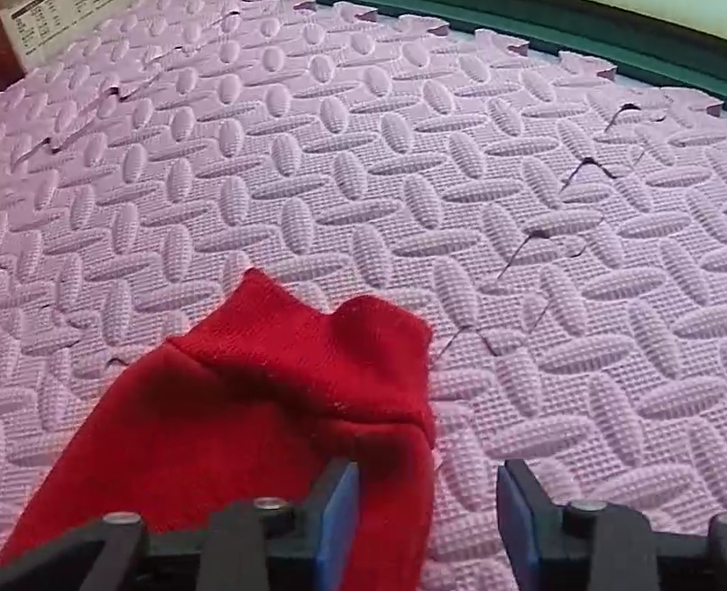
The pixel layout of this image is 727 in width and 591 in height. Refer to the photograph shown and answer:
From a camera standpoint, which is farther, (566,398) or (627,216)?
(627,216)

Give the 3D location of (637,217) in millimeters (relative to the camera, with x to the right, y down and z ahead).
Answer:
(115, -34, 266)

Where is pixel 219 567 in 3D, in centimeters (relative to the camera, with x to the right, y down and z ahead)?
(-1.8, 3.4, 7.8)

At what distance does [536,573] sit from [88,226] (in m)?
0.281

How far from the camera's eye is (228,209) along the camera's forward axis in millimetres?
301

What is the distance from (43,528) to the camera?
174mm

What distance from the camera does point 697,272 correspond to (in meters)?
0.241

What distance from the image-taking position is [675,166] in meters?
0.285

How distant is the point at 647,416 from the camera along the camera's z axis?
20.4 cm

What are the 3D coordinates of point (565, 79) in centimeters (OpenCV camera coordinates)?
(10.9, -11.9, 34.3)

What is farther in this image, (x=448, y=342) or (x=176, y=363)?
(x=448, y=342)

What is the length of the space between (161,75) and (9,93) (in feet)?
0.479

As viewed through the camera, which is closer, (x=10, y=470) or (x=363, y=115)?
(x=10, y=470)

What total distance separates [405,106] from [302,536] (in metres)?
0.276

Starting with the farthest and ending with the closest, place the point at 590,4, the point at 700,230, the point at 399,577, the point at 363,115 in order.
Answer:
the point at 590,4
the point at 363,115
the point at 700,230
the point at 399,577

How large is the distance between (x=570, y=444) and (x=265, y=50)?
1.025 feet

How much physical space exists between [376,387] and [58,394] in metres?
0.133

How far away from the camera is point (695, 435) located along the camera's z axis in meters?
0.195

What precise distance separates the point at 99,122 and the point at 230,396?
25.4cm

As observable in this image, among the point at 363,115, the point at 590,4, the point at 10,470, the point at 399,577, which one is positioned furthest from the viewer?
the point at 590,4

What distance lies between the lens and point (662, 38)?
356 millimetres

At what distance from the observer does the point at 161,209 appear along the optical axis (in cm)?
31.0

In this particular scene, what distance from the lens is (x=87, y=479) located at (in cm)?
18.6
